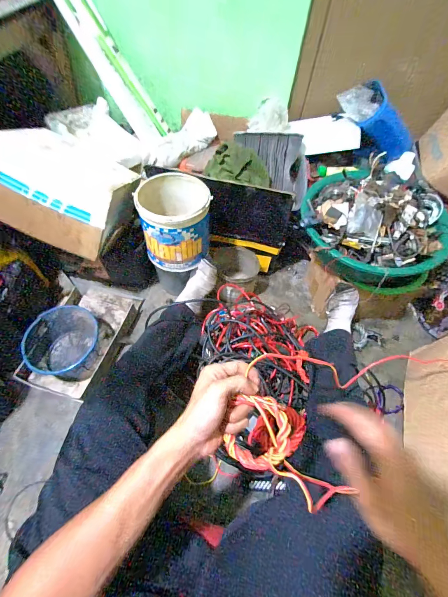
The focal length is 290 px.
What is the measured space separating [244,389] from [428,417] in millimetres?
594

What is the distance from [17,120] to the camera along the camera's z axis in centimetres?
74.0

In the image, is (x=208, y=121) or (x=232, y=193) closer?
(x=232, y=193)

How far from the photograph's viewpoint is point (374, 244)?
2.098ft

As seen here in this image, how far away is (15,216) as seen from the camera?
684mm

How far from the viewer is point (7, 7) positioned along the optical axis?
661mm

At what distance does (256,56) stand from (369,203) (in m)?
0.598

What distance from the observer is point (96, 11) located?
2.516 ft

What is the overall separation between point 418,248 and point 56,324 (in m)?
0.968

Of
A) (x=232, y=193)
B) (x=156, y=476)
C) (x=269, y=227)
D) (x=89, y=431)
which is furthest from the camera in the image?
(x=269, y=227)

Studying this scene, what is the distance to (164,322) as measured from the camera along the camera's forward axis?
71.5cm

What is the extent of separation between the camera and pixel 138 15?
0.799 meters

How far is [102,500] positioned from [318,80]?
1129mm

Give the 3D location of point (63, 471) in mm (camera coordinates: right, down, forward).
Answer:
(-253, 274, 451)

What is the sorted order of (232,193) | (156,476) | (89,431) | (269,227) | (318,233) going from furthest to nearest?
1. (269,227)
2. (232,193)
3. (318,233)
4. (89,431)
5. (156,476)

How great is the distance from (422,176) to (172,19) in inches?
33.36

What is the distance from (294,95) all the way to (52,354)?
3.518ft

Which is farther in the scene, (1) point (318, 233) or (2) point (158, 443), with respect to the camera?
(1) point (318, 233)

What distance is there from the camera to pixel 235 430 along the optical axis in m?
0.341

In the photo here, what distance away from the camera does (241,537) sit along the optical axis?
17.90 inches

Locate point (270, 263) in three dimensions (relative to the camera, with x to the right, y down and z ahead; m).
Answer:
(0.160, -0.120, 0.976)

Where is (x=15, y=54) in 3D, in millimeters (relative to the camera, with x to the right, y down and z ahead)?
(-515, -604, 705)
